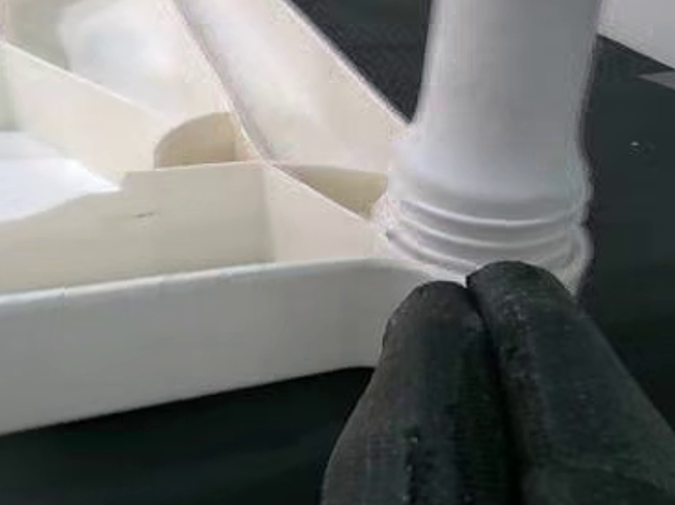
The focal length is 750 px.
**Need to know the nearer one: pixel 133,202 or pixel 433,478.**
Pixel 433,478

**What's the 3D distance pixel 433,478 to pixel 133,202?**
Approximately 15.5 cm

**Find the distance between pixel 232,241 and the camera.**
Approximately 21.0 cm

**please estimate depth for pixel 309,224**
Approximately 20.4 cm

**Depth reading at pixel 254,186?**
Approximately 20.7 cm

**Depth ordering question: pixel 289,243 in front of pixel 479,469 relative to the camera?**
No

